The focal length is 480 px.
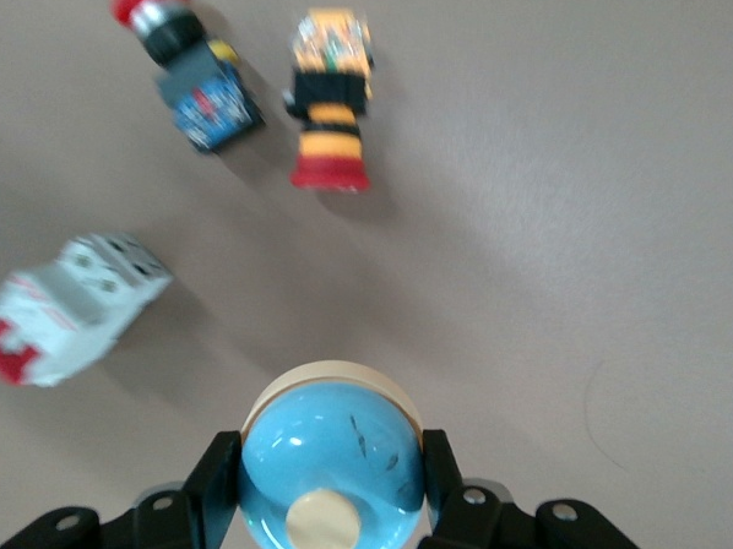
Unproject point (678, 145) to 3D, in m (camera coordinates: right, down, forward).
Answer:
(0.150, -0.062, 0.228)

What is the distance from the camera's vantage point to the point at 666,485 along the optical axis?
0.261 meters

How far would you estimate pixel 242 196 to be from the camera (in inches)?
10.08

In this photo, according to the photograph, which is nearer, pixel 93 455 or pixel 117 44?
pixel 117 44

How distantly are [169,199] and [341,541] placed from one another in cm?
20.4

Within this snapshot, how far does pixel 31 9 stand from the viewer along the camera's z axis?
248mm

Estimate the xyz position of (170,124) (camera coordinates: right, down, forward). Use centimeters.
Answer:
(-10.5, -8.0, 25.2)

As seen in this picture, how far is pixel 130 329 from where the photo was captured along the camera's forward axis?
0.279 meters

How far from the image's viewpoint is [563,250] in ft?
0.799

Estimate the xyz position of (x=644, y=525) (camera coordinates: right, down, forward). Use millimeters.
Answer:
(157, 142, 267)

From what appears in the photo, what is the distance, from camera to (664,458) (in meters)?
0.258

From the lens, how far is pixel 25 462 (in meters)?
0.306

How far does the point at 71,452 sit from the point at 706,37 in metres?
0.420

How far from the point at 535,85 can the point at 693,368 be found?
16.8cm

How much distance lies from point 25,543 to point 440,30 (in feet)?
0.799

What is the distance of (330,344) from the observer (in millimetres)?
267

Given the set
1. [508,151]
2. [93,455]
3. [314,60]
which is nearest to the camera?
[314,60]

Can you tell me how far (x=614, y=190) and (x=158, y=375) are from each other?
10.74 inches

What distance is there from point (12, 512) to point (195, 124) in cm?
29.5

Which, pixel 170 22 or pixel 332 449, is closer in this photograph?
pixel 332 449

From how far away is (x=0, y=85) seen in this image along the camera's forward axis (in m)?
0.257

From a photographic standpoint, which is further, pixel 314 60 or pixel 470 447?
pixel 470 447

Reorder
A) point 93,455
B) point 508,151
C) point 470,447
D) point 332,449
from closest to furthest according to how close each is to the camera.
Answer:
point 332,449, point 508,151, point 470,447, point 93,455
